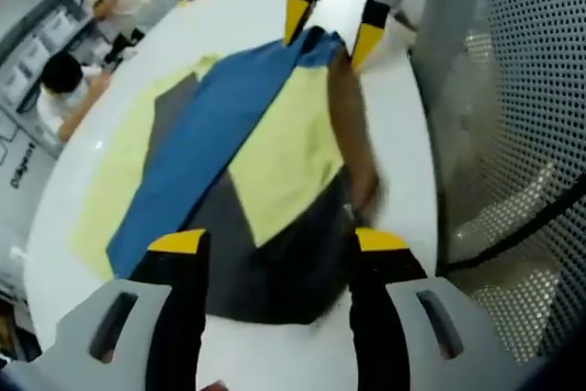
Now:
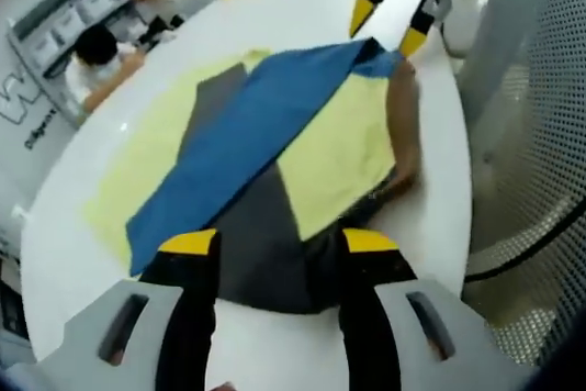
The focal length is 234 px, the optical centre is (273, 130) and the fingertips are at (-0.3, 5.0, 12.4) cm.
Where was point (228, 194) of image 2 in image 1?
[188, 208]
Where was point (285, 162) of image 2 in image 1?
[236, 168]
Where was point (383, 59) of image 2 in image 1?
[326, 47]
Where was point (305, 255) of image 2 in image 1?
[267, 262]
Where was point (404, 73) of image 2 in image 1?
[344, 59]
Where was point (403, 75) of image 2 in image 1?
[344, 61]
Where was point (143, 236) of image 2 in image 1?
[121, 258]
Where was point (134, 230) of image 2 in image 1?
[113, 253]
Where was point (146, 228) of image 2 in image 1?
[123, 250]
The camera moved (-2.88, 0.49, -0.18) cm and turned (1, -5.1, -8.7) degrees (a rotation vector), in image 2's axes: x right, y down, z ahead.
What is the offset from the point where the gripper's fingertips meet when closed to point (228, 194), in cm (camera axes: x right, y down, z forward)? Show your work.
In image 1: (188, 208)
Lens distortion: too large to triangulate
Estimated depth ≈ 19.3 cm
Right of the camera ≈ -3.8 cm
Down from the camera ≈ 5.5 cm
Offset = (right, down, depth) - fingertips = (-3.8, 5.5, 19.3) - (-0.3, 5.0, 12.4) = (-3.5, 0.5, 6.9) cm
Between the fingers? no
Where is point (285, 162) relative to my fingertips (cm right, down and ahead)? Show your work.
In image 1: (236, 168)
Lens distortion: small
Corrected for the turn = (236, 168) rotated by (-1, 5.1, 8.7) degrees = (251, 167)
Shift in x = 251 - 285 = -34 px
Pixels from centre = 251 - 273 = -22 px
Depth = (focal length * move right - pixels from centre * move ahead) / shift = (234 * (-2.88) - (-22) * (-0.18)) / (-34) = (-673.92 - 3.96) / (-34) = -677.88 / (-34) = 19.9 cm
Right of the camera = (x - centre x) * depth / focal length = (285 - 273) * 19.9 / 234 = 1.0 cm
Down from the camera = (y - centre y) * depth / focal length = (162 - 130) * 19.9 / 234 = 2.7 cm
Offset = (right, down, depth) - fingertips = (1.0, 2.7, 19.9) - (-0.3, 5.0, 12.4) = (1.3, -2.3, 7.5) cm
Between the fingers? no
